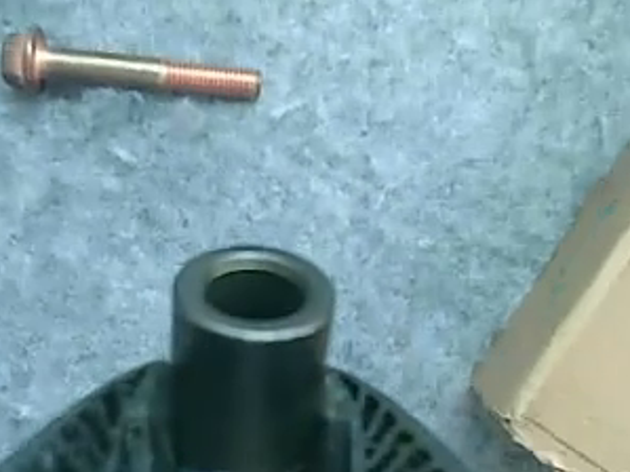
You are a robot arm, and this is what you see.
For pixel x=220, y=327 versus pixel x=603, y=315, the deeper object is pixel x=603, y=315.
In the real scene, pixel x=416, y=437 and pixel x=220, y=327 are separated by 0.026 m, point to point.
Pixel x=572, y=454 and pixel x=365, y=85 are 0.125 m apart.
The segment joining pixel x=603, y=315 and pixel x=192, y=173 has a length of 0.132 m.
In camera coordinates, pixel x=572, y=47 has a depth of 0.291 m.
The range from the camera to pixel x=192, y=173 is 0.290 m.
